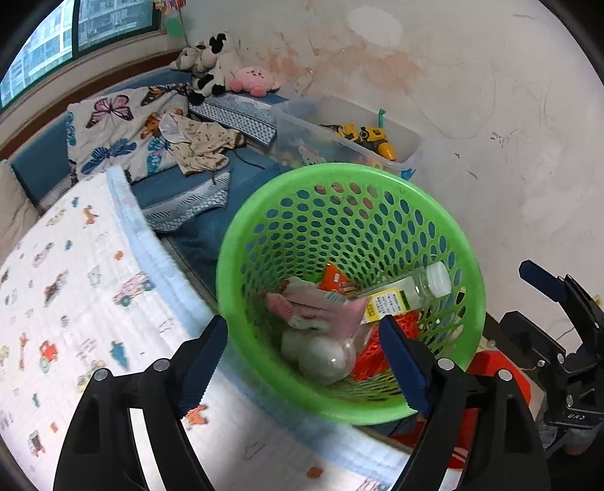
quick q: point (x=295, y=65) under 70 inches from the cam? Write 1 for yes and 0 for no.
1

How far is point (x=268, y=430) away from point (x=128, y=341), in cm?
Just about 14.3 centimeters.

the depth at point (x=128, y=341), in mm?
157 millimeters or so.

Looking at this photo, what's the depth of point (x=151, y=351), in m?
Depth: 0.158 meters.

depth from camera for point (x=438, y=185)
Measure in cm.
That's 69.6 centimeters.

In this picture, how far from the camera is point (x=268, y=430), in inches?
The camera is 5.5 inches from point (x=268, y=430).

